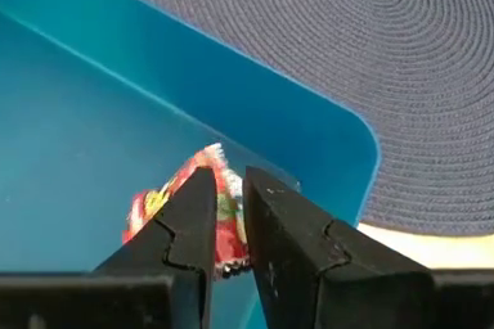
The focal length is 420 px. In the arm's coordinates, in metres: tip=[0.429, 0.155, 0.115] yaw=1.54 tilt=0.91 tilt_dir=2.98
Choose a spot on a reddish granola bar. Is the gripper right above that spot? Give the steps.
Reddish granola bar: at (228, 235)
Where the gripper would land: (169, 265)
Offset right in the picture ≈ -0.001 m
Offset up in the picture ≈ -0.016 m, ignoring height (the point only appears above the landing spot because of the viewpoint)
Picture right, in the arm's axes = (cos(yaw), sin(yaw)) = (cos(1.54), sin(1.54)) = (0.031, 1.000)
Picture up, in the arm's axes = (-sin(yaw), cos(yaw)) = (-1.000, 0.031)
Move = offset right × picture right + offset up × picture up = -0.001 × (0.031, 1.000) + (-0.016) × (-1.000, 0.031) = (0.016, -0.001) m
Goal = tip + move = (0.429, 0.155) + (0.016, -0.001) = (0.445, 0.154) m
Distance to move = √(0.016² + (-0.001)²) = 0.016 m
Lined up (within 0.02 m)? 0.016 < 0.02, so yes
